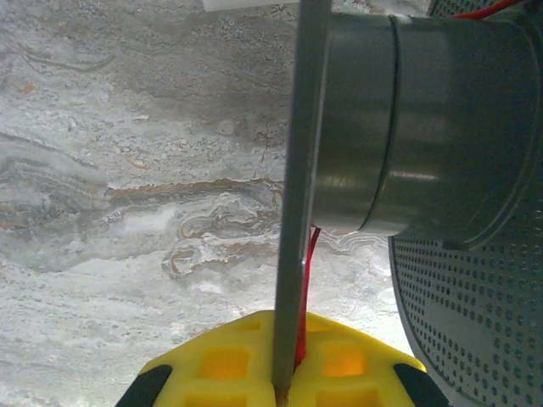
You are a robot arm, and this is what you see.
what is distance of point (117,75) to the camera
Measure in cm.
The camera is 20.4cm from point (117,75).
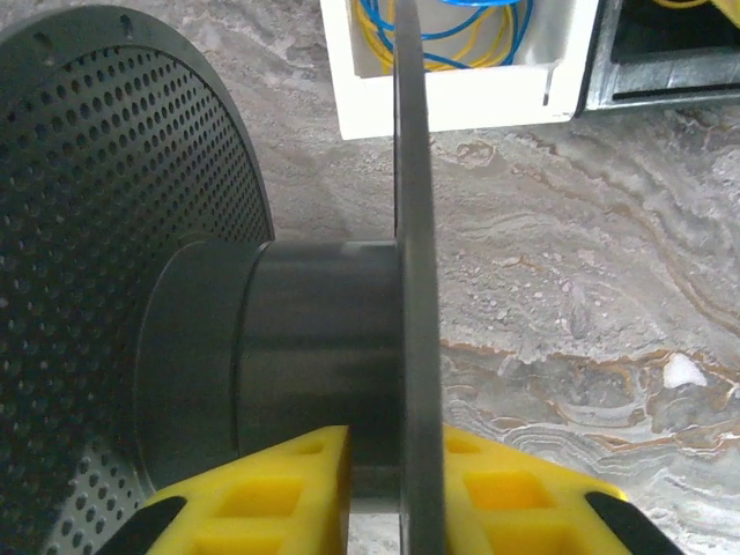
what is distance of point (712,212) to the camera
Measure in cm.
The camera is 24.8cm from point (712,212).
